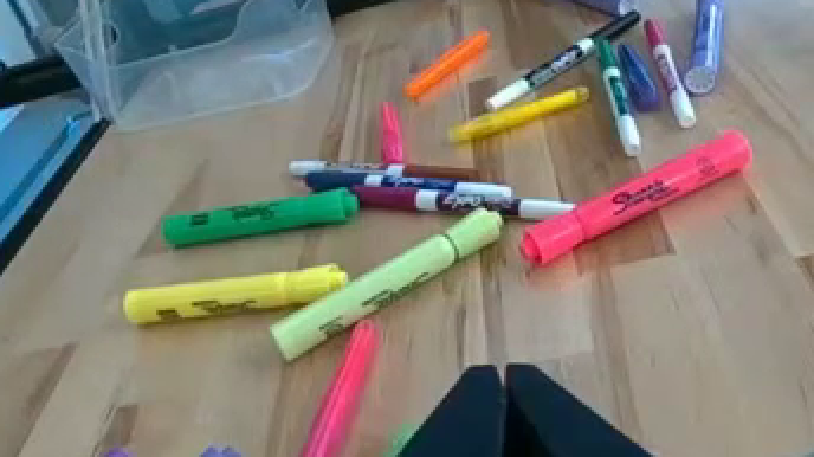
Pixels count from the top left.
Q1. After mirroring the image left-to-right, which would appear higher, the pink marker seen at 339,403 or the light green marker seen at 386,285?
A1. The light green marker

Q2. If the pink marker seen at 339,403 is the target, is a rightward correction in the camera view the wrong move?
A2. Yes

